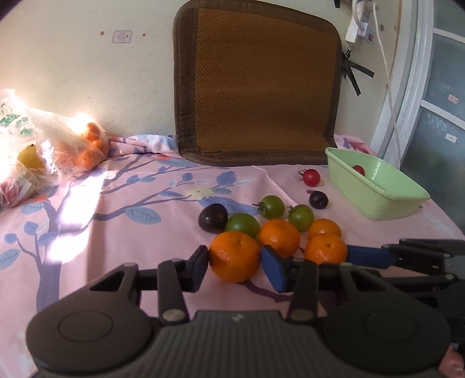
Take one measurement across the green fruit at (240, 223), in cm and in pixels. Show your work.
Actual size ~ 3.0 cm
Endpoints: (227, 220), (260, 228)
Apparent size = sqrt((260 - 227)**2 + (228 - 220)**2) = 34 px
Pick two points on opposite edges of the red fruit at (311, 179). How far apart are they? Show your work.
Actual size ~ 2.8 cm
Endpoints: (307, 170), (315, 186)
Apparent size = sqrt((315 - 307)**2 + (186 - 170)**2) = 18 px
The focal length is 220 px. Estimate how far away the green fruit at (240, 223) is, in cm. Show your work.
Distance = focal length * actual size / apparent size = 220 * 3.0 / 34 = 19.4 cm
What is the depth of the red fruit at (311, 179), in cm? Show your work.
Distance = focal length * actual size / apparent size = 220 * 2.8 / 18 = 34.2 cm
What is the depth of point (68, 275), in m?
0.125
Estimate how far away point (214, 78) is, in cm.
34.1
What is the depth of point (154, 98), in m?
0.334
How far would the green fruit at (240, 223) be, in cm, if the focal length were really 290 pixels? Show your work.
Distance = focal length * actual size / apparent size = 290 * 3.0 / 34 = 25.6 cm
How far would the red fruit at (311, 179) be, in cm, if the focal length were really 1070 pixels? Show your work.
Distance = focal length * actual size / apparent size = 1070 * 2.8 / 18 = 166.4 cm
